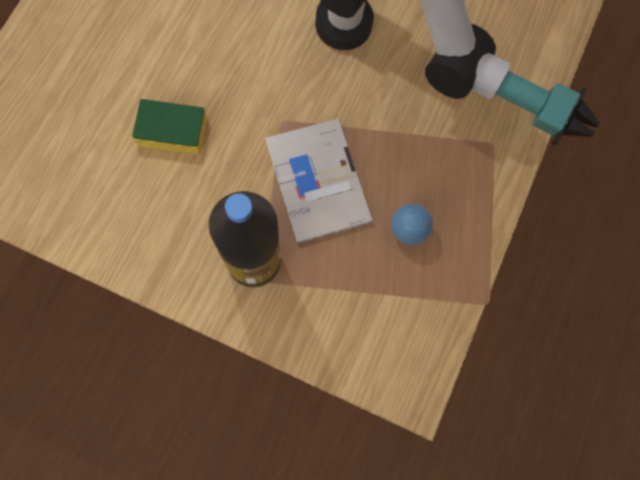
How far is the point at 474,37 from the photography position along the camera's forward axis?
0.93 metres

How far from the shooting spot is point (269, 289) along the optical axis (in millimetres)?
1003

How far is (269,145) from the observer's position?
3.434 ft

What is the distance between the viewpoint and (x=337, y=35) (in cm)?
107.8

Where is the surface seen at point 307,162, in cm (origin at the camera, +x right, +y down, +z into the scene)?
(-2.1, -13.1, 104.3)

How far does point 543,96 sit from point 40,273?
1.31 meters

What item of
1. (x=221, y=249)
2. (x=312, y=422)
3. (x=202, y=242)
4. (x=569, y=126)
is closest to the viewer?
(x=221, y=249)

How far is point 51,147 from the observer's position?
3.420 feet

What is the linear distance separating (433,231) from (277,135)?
1.015 ft

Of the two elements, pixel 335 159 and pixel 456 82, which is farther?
pixel 335 159

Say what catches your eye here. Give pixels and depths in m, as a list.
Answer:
- book (318, 180): 1.036 m
- sponge (170, 126): 1.019 m

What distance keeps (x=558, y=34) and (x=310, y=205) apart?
0.57m

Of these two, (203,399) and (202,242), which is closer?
(202,242)

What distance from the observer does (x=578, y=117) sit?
95.9 cm

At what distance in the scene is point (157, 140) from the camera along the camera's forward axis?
1012 millimetres

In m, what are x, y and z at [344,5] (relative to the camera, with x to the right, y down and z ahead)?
(0.039, -0.374, 0.988)

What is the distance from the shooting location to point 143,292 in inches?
39.07

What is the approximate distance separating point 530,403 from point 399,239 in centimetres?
85.3
